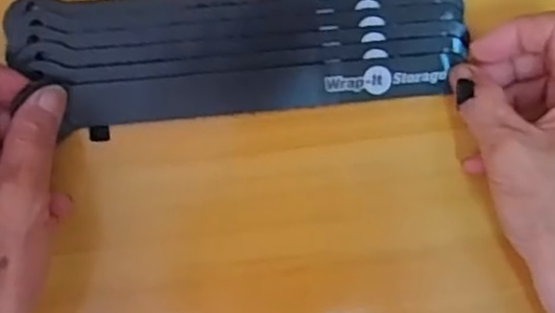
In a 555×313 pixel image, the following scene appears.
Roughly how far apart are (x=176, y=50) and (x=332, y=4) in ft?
0.240

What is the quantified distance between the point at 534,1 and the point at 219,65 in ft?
0.493

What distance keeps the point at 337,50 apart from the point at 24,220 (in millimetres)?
148

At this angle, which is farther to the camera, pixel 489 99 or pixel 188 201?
pixel 188 201

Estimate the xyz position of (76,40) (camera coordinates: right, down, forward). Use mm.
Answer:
(-88, -51, 315)

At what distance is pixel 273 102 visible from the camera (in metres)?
0.319

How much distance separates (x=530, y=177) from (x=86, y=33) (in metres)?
0.199

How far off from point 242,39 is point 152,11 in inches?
1.64

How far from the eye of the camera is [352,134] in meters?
0.322

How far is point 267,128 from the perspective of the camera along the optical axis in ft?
1.051

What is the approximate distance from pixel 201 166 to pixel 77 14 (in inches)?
3.40

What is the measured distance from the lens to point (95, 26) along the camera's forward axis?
0.316 meters

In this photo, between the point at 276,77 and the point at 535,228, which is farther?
the point at 276,77

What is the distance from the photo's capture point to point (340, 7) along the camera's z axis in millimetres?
317

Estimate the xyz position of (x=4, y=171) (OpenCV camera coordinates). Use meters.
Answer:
(-0.105, 0.006, 0.279)

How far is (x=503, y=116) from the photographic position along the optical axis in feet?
0.927

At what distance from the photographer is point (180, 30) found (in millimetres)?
315

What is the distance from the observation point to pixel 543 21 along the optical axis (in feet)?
0.929

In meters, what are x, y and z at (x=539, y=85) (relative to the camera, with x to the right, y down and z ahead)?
(0.118, -0.032, 0.307)

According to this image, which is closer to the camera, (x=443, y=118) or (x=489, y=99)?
(x=489, y=99)

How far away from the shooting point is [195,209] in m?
0.320
